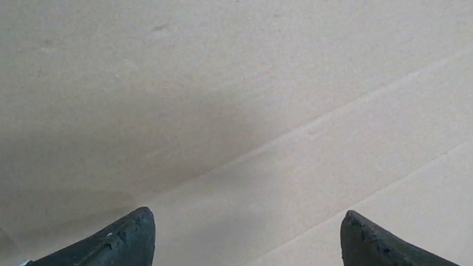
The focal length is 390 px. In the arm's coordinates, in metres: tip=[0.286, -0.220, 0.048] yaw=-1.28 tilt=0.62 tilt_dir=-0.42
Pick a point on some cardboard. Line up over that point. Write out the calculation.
Cardboard: pixel (255, 93)
Spot straight below the gripper: (218, 184)
Gap right in the picture ≈ 0.018 m
Gap up in the picture ≈ 0.040 m
Picture right, in the arm's axes = (cos(yaw), sin(yaw)) = (cos(-1.28), sin(-1.28)) = (0.287, -0.958)
Picture up, in the arm's axes = (-sin(yaw), cos(yaw)) = (0.958, 0.287)
Move = gap right × picture right + gap up × picture up = 0.018 × (0.287, -0.958) + 0.040 × (0.958, 0.287) = (0.043, -0.006) m
New position = tip + move = (0.286, -0.220) + (0.043, -0.006) = (0.329, -0.226) m
Length of the move = √(0.043² + (-0.006)²) = 0.043 m
Lined up before the move (within 0.02 m)? 0.043 ≥ 0.02, so no
